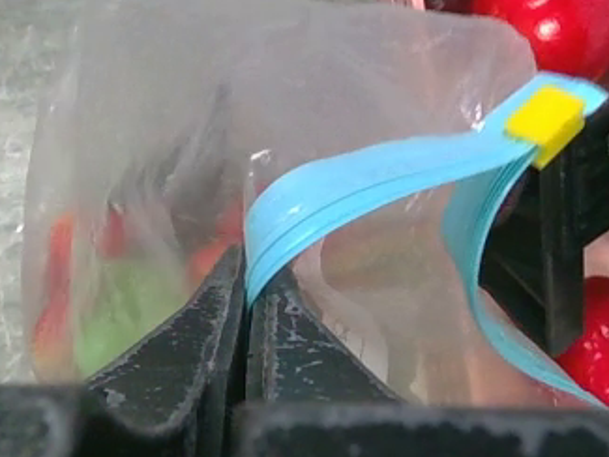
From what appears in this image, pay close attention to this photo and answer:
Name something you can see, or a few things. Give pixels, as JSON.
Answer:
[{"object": "yellow slider", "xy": [551, 118]}, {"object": "clear zip-top bag", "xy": [180, 102]}]

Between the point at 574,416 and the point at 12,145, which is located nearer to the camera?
the point at 574,416

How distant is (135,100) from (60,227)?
0.239ft

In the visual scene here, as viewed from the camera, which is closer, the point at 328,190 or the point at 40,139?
the point at 328,190

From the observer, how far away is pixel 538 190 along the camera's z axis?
28.2 cm

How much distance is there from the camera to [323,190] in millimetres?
131

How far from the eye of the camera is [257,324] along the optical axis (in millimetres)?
108

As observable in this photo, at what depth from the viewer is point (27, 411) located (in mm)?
33

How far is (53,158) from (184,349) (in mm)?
304

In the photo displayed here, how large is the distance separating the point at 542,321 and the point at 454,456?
29.2 cm

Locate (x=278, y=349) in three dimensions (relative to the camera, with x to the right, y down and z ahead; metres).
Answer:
(-0.003, 0.015, 0.095)

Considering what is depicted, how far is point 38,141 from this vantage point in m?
0.37

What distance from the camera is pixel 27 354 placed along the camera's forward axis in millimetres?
353

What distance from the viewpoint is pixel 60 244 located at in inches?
14.06

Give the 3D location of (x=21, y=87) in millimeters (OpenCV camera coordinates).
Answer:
(-150, -75, 380)

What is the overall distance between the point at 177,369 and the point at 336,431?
0.06 metres

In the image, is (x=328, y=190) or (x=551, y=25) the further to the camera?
(x=551, y=25)

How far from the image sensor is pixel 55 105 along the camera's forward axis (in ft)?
1.24
